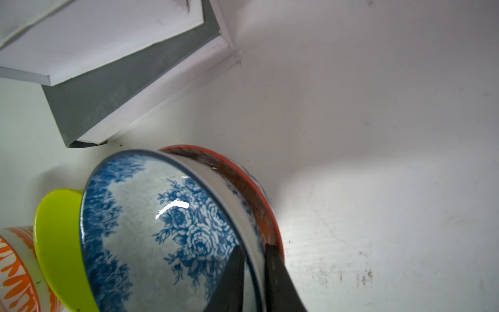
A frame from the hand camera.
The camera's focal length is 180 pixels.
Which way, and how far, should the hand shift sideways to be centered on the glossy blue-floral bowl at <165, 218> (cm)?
Maybe 6.0 centimetres to the left.
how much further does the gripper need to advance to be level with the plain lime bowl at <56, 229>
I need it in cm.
Still 5.2 centimetres.
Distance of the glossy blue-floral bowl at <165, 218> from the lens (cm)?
Roughly 12.1 centimetres from the viewpoint.
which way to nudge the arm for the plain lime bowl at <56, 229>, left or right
Left for the plain lime bowl at <56, 229>.
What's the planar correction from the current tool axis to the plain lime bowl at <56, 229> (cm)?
Go 18.1 centimetres to the left and 4.2 centimetres down.
